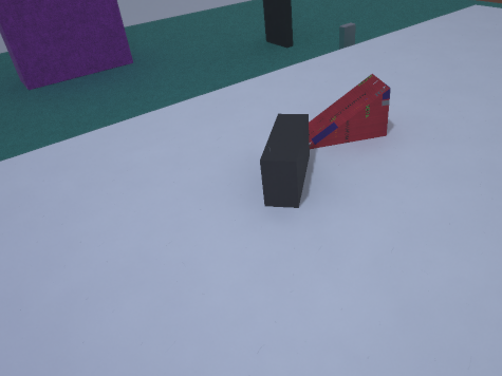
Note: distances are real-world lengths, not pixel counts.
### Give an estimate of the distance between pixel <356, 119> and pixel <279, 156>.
~166 mm

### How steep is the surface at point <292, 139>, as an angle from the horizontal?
~0°

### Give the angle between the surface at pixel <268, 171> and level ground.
~90°

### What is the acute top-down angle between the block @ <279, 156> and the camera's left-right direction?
~77°

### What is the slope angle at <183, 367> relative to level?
~0°

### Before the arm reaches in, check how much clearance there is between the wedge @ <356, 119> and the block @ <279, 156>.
~16 mm

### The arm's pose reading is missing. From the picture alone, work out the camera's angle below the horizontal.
~35°

